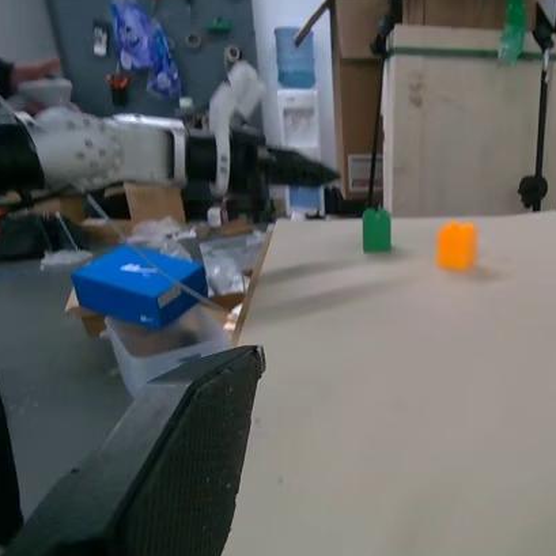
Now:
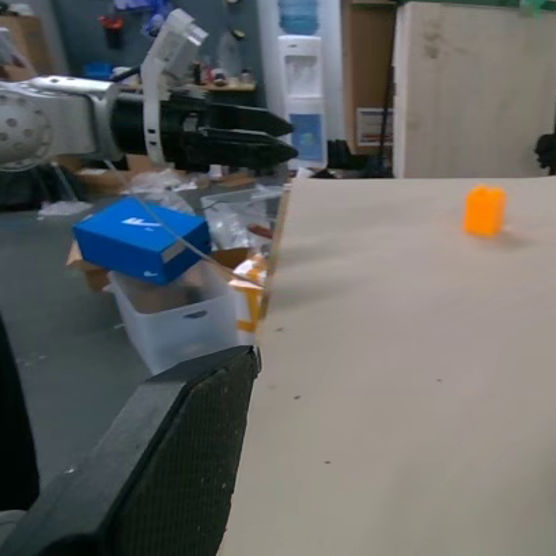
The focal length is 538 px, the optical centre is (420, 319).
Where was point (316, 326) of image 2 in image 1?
[285, 355]
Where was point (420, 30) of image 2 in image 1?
[405, 81]
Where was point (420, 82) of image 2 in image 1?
[406, 129]
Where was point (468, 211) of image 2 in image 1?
[439, 246]
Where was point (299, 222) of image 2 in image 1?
[279, 259]
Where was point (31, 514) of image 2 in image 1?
on the gripper
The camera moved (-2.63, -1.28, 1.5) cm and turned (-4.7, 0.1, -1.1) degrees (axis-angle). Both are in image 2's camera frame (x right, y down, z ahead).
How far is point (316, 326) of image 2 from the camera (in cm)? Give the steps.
Same point in image 1: (285, 355)
Lens distortion: small
Without the rotation = (285, 355) rotated by (4.7, -0.1, 1.1) degrees = (284, 308)
Disparity in x = 284 - 316 = -32 px
Pixels from centre = 284 - 420 = -136 px
Depth = (focal length * move right - pixels from centre * move ahead) / disparity = (538 * (-2.63) - (-136) * 1.5) / (-32) = (-1414.94 - (-204)) / (-32) = -1210.94 / (-32) = 37.8 cm
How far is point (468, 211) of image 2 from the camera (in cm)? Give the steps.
Same point in image 1: (439, 246)
Lens distortion: small
Without the rotation = (439, 246) rotated by (4.7, -0.1, 1.1) degrees = (440, 201)
Disparity in x = 440 - 468 = -28 px
Pixels from centre = 440 - 420 = 20 px
Depth = (focal length * move right - pixels from centre * move ahead) / disparity = (538 * (-2.63) - 20 * 1.5) / (-28) = (-1414.94 - 30) / (-28) = -1444.94 / (-28) = 51.6 cm
